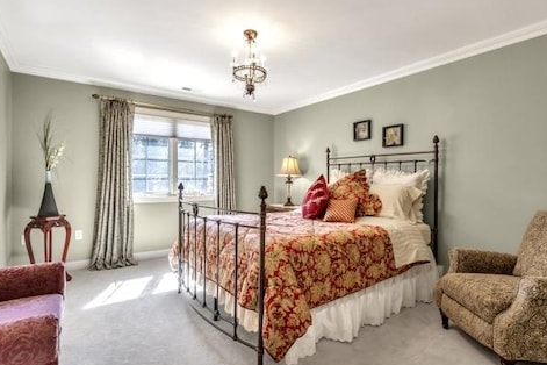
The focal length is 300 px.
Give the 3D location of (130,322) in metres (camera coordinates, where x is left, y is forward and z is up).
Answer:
(1.19, 2.57, -1.17)

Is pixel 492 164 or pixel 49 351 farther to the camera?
pixel 492 164

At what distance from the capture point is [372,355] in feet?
6.82

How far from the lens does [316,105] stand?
191 inches

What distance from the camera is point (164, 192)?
4670mm

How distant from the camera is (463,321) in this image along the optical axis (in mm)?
2113

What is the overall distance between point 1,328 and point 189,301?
193cm

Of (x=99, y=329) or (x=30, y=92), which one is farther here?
(x=30, y=92)

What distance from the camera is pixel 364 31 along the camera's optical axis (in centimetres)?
268

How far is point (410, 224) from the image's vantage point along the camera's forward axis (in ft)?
9.73

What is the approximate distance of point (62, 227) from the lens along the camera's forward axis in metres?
3.85

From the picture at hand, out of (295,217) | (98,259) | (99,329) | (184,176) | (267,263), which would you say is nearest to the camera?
(267,263)

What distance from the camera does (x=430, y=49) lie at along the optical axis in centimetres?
304

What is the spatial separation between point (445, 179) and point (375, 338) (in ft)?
6.08

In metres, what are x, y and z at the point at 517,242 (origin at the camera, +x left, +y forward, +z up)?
(-2.18, 2.67, -0.54)

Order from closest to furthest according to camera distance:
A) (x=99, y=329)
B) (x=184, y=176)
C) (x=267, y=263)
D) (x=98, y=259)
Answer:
(x=267, y=263)
(x=99, y=329)
(x=98, y=259)
(x=184, y=176)

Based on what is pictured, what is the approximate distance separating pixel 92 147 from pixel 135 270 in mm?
1721

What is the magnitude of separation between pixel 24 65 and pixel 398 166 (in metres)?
4.58

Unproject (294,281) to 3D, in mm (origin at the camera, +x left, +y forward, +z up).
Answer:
(-140, 1997, -654)

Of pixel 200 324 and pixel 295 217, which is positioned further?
pixel 295 217

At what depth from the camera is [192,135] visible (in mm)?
4885

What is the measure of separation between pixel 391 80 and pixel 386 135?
0.67 metres

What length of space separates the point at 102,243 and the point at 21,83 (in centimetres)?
215
